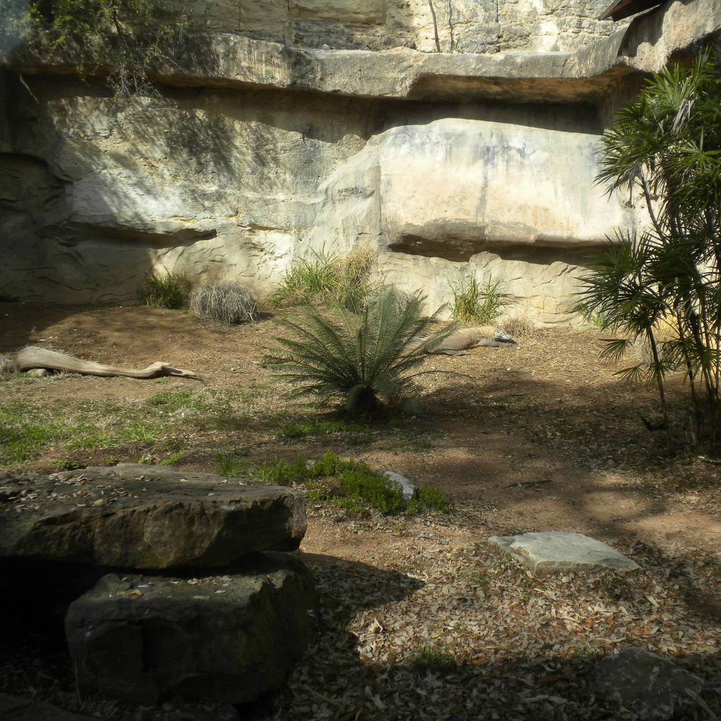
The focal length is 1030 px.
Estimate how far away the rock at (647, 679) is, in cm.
322.3
